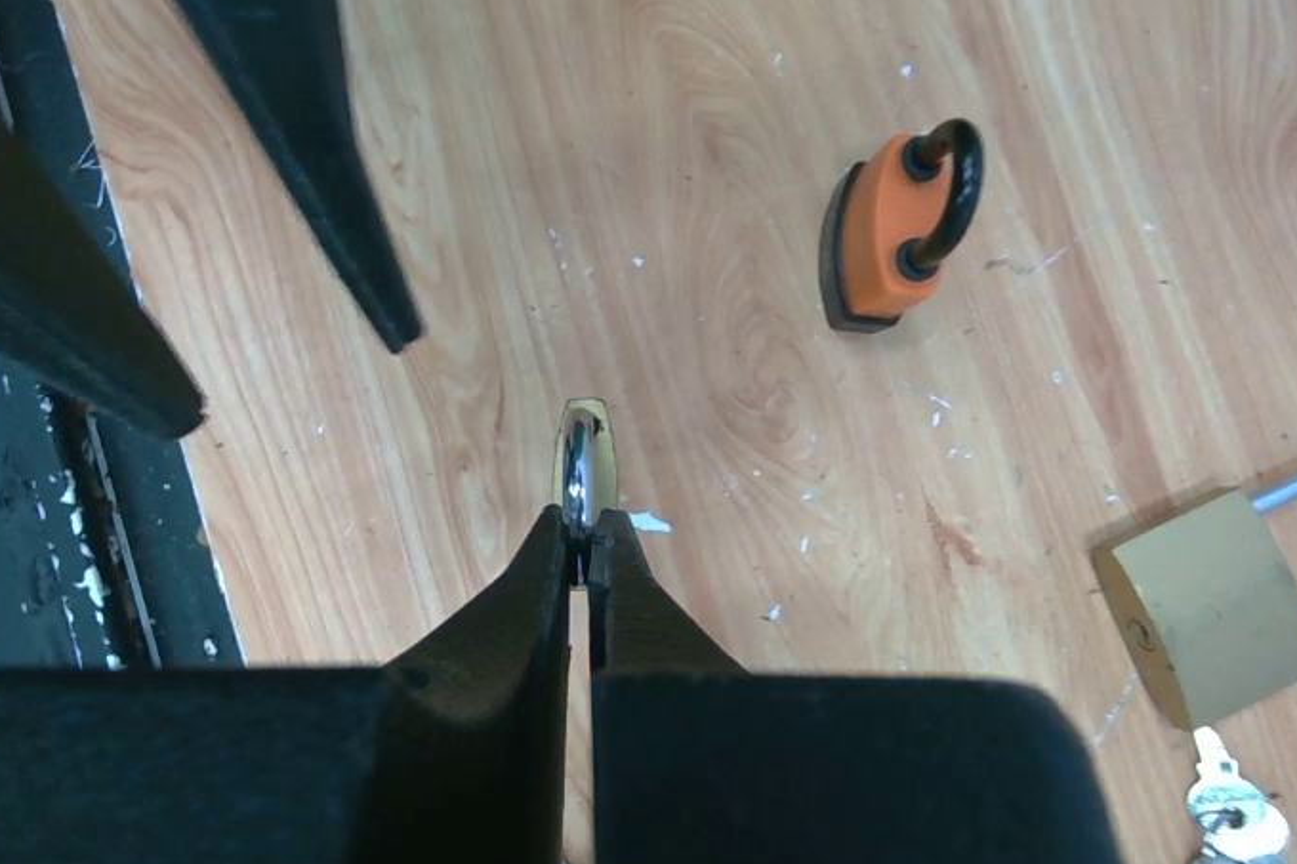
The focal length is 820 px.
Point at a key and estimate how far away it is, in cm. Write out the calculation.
Pixel: (1223, 798)
Opposite edges: (1187, 806), (1237, 767)
Size in pixels = √((1237 − 1187)² + (806 − 767)²) = 63 px
True size ≈ 1.9 cm
Distance from the camera = focal length × true size ÷ size in pixels = 820 × 1.9 ÷ 63 = 24.7 cm
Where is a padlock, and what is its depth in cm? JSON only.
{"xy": [1223, 636], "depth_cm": 22.6}
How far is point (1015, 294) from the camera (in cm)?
24.7
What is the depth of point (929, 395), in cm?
24.3
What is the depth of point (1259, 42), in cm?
25.7
